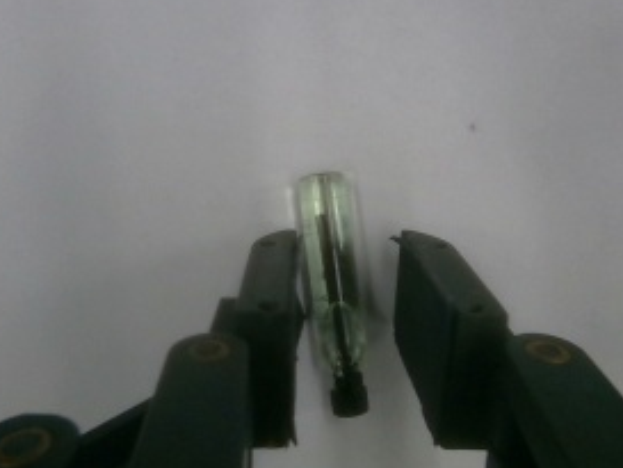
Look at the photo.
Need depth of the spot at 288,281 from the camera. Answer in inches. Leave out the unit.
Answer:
3.1
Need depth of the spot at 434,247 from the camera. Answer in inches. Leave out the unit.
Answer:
3.4
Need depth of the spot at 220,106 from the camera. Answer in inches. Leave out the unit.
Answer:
4.4
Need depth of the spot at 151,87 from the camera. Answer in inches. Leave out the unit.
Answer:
4.4
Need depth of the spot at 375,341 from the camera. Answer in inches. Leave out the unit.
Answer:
4.4
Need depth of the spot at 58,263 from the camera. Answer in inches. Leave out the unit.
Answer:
4.4
